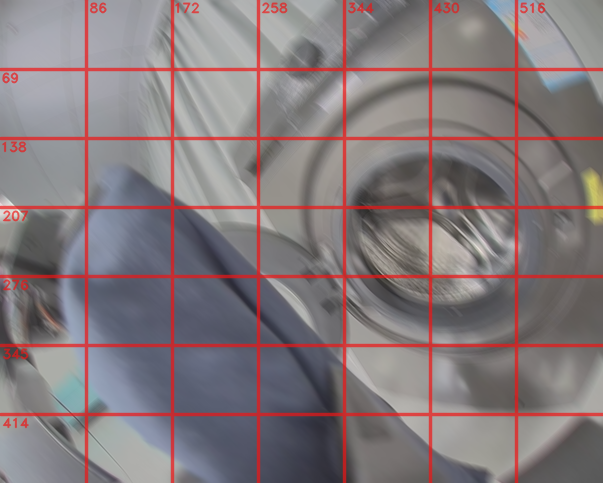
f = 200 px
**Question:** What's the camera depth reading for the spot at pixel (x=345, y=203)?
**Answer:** 0.32 m

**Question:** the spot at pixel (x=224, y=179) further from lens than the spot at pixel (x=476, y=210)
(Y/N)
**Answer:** Y

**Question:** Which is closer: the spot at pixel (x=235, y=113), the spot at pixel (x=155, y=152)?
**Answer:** the spot at pixel (x=235, y=113)

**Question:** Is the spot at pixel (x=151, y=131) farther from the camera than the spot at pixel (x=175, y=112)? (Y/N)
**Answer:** Y

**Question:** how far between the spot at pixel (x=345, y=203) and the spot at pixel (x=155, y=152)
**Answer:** 2.70 m

